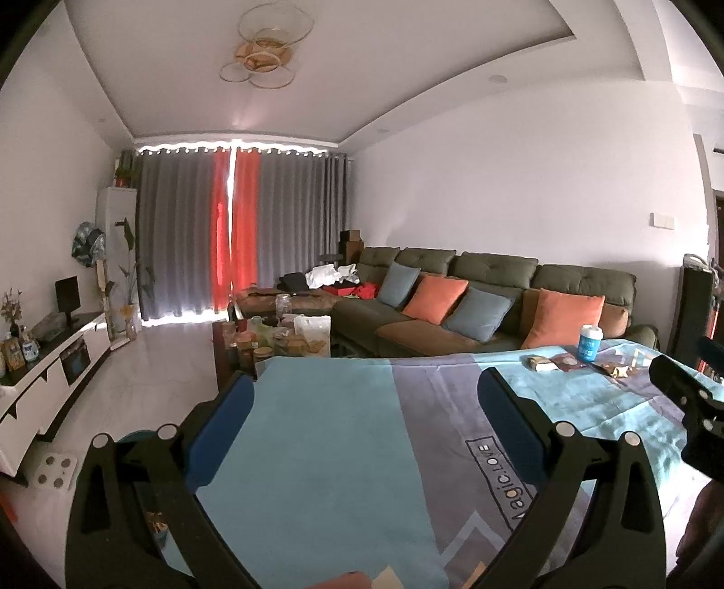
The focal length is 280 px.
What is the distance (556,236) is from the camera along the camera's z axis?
1.63 m

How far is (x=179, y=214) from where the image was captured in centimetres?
292.3

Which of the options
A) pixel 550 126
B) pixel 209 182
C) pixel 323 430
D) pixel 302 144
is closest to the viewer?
pixel 323 430

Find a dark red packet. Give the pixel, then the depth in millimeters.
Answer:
[569, 362], 461 millimeters

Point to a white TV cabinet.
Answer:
(54, 367)

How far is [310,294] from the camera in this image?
2.79 m

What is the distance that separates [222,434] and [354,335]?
215.7 cm

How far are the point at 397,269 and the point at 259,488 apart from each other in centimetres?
241.5

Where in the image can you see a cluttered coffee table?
(271,339)

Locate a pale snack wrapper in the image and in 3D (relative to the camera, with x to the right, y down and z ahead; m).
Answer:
[538,362], at (0.342, 0.135, 0.464)

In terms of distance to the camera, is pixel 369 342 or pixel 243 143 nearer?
pixel 369 342

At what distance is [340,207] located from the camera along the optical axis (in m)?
4.07

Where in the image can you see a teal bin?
(135, 437)

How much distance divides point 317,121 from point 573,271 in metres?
3.07

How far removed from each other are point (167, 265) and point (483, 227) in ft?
12.06

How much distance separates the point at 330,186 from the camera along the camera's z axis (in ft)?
12.91

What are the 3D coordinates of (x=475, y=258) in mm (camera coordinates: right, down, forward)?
(859, -278, 2058)

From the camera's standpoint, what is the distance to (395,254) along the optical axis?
9.473 ft

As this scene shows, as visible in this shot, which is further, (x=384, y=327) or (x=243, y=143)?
(x=243, y=143)

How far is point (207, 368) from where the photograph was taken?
1.96 m

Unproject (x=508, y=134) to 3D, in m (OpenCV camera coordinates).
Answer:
(1.203, -1.349, 1.851)

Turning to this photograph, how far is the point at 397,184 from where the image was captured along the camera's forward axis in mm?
3191
